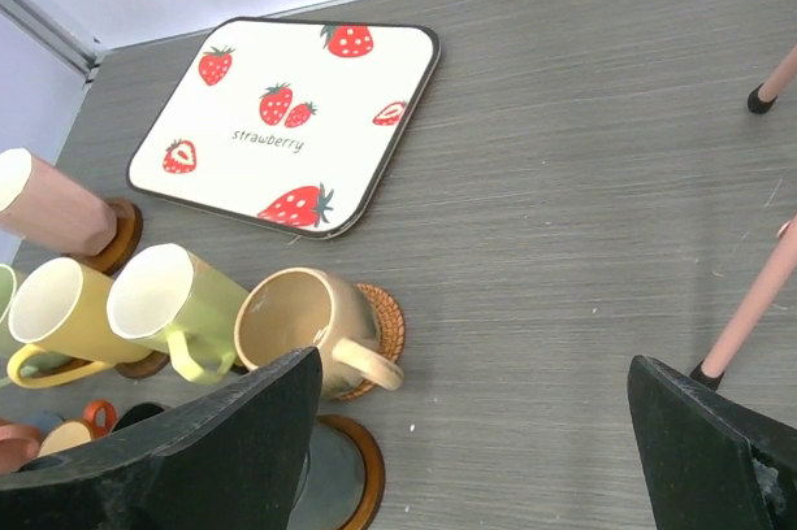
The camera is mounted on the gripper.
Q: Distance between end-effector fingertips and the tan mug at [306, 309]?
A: 353 mm.
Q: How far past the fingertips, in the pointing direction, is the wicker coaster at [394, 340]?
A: 201 mm.
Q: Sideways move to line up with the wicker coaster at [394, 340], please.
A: Left by 71 mm.
